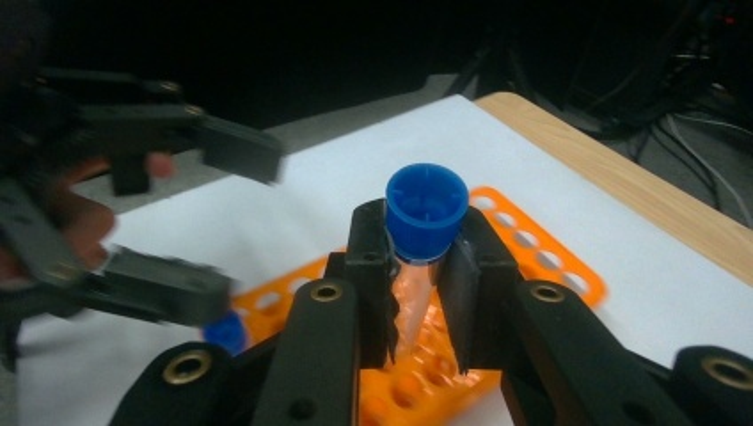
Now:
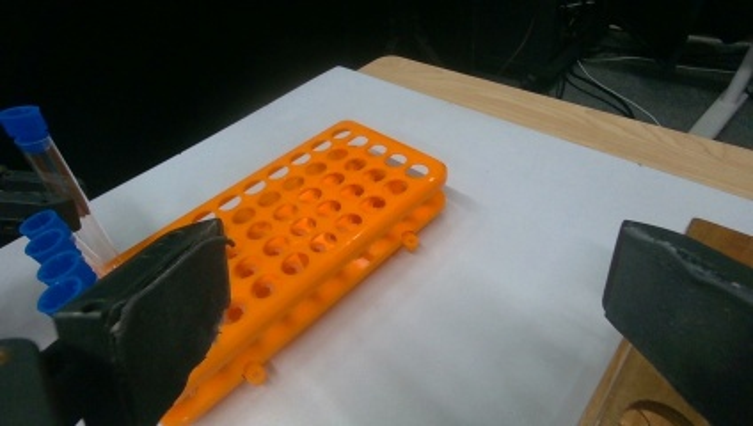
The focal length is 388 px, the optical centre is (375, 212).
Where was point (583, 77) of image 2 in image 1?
[670, 133]
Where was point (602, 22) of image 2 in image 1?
[709, 80]
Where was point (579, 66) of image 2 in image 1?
[668, 120]
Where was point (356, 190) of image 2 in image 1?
hidden
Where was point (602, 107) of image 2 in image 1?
[684, 171]
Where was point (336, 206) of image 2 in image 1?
hidden
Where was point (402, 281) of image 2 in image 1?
hidden
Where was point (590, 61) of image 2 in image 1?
[683, 118]
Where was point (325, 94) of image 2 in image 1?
[445, 127]
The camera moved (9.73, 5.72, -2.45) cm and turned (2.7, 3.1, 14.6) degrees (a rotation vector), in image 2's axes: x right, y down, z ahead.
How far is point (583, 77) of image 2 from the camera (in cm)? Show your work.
In image 1: (670, 133)
Lens distortion: small
With the camera's turn undone = (670, 133) rotated by (-2.7, -3.1, -14.6) degrees = (610, 89)
Parallax in x = 610 - 583 = 27 px
Pixels from centre = 610 - 375 = 235 px
Depth = (focal length · move right - pixels from centre · move ahead) / parallax = (388 · 9.73 - 235 · (-2.45)) / 27 = (3775.24 - (-575.75)) / 27 = 4350.99 / 27 = 161.1 cm
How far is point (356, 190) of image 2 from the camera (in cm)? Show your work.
In image 1: hidden, so can't triangulate
Depth ≈ 28.9 cm
